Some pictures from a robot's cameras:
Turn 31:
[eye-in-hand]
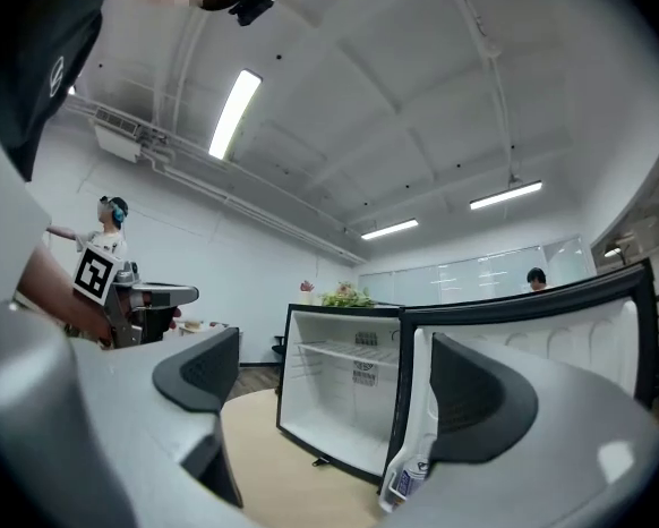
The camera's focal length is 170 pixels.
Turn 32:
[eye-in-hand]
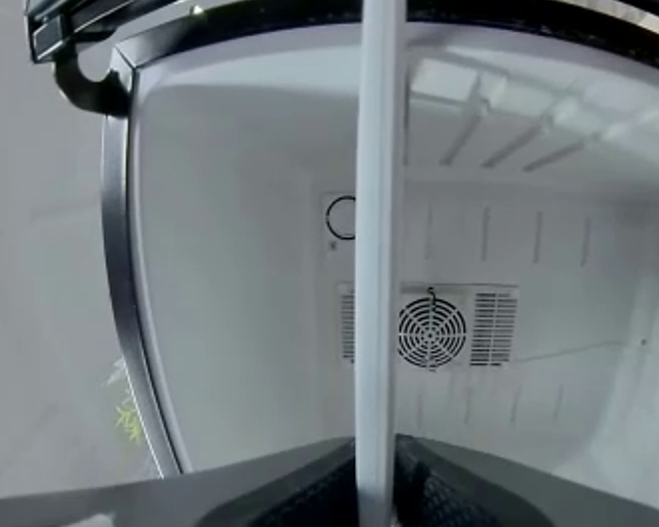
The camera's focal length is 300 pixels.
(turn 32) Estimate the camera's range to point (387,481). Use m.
Roughly 0.08 meters.

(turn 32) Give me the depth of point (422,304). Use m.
It's roughly 0.31 meters from the lens.

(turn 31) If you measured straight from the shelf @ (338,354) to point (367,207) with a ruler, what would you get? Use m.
The distance is about 3.93 meters.

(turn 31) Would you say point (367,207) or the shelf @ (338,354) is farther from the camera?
Point (367,207) is the farther one.

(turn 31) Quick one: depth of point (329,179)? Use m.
Close to 3.27 meters.

